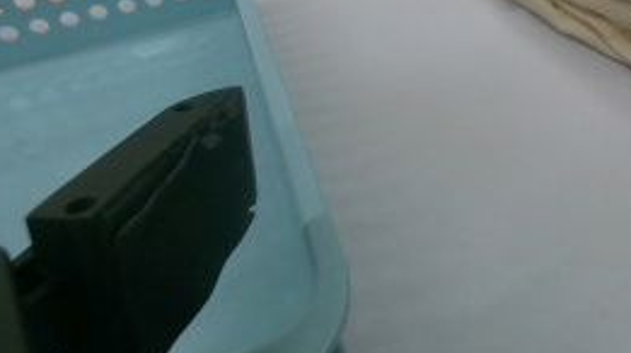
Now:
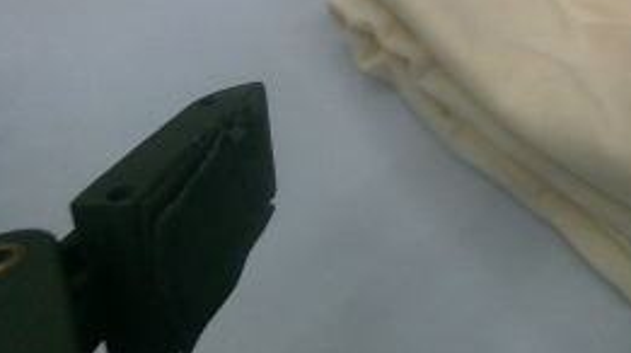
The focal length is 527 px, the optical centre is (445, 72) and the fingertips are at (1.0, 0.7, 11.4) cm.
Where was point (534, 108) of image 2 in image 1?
out of view
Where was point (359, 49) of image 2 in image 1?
out of view
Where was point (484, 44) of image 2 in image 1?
out of view
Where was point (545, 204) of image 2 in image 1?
[614, 42]
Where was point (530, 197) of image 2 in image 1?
[606, 42]
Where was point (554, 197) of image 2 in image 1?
[620, 34]
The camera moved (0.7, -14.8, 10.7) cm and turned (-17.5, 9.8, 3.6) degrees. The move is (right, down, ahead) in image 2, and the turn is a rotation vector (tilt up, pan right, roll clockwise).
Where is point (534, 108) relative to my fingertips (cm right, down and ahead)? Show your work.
In image 1: out of view, so can't triangulate
Depth by eye ≈ 14.2 cm
Right of the camera = (x - centre x) × depth / focal length = (534 - 445) × 14.2 / 527 = 2.4 cm
Down from the camera = (y - centre y) × depth / focal length = (108 - 72) × 14.2 / 527 = 1.0 cm
From the fingertips = (right, down, depth) - fingertips = (2.4, 1.0, 14.2) - (1.0, 0.7, 11.4) = (1.4, 0.3, 2.8) cm
If I closed now, would that point be between the fingertips? no
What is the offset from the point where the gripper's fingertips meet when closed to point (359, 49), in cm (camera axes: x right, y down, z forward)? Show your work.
In image 1: out of view, so can't triangulate
Depth by eye ≈ 19.1 cm
Right of the camera = (x - centre x) × depth / focal length = (359 - 445) × 19.1 / 527 = -3.1 cm
Down from the camera = (y - centre y) × depth / focal length = (49 - 72) × 19.1 / 527 = -0.8 cm
From the fingertips = (right, down, depth) - fingertips = (-3.1, -0.8, 19.1) - (1.0, 0.7, 11.4) = (-4.1, -1.5, 7.7) cm
If I closed now, would that point be between the fingertips? no
